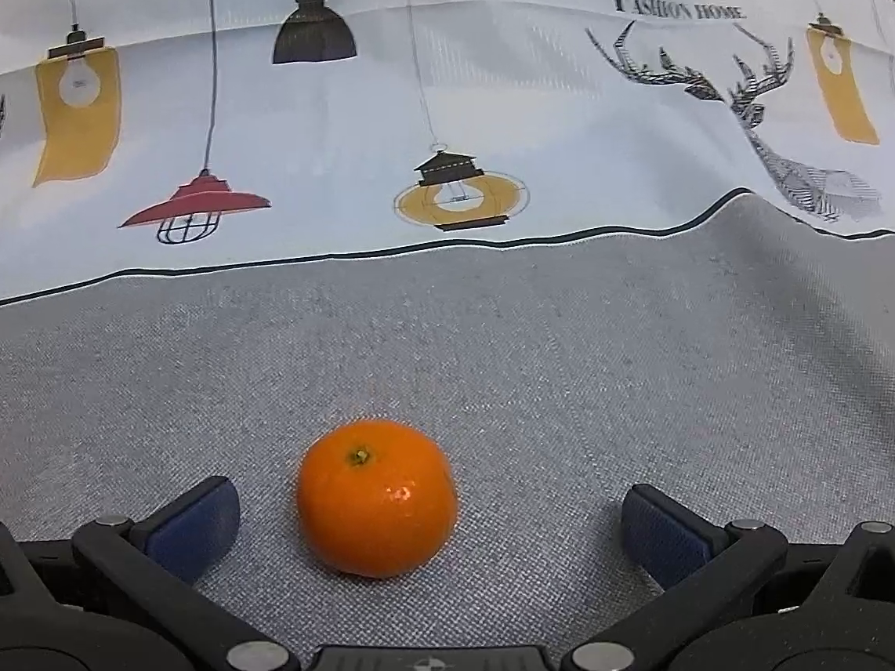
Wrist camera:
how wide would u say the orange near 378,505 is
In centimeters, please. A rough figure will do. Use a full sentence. Edge to edge, the orange near 378,505 spans 4 cm.
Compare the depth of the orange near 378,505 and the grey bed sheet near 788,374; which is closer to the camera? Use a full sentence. Weighing the orange near 378,505 against the grey bed sheet near 788,374 for camera distance, the nearer is the orange.
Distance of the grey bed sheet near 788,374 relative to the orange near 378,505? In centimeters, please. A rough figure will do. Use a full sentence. The actual distance between the orange near 378,505 and the grey bed sheet near 788,374 is close to 15 cm.
